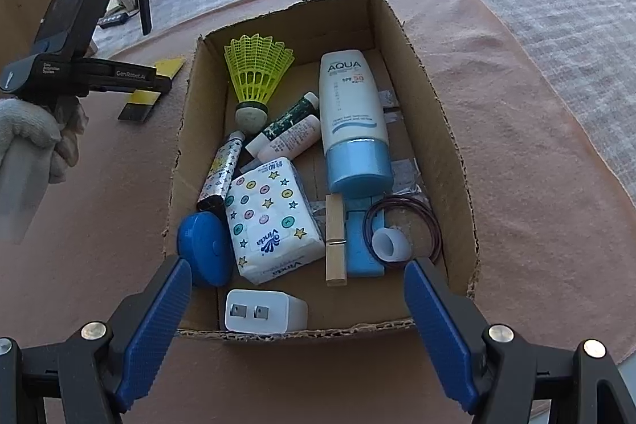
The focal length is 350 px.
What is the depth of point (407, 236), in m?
0.22
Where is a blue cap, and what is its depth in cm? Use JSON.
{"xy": [358, 170], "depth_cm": 21.9}
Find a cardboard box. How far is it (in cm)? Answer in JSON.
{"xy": [314, 28], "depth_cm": 30.6}
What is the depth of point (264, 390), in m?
0.20
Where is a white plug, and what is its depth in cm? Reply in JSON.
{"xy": [251, 311], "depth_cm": 17.6}
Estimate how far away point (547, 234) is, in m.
0.20
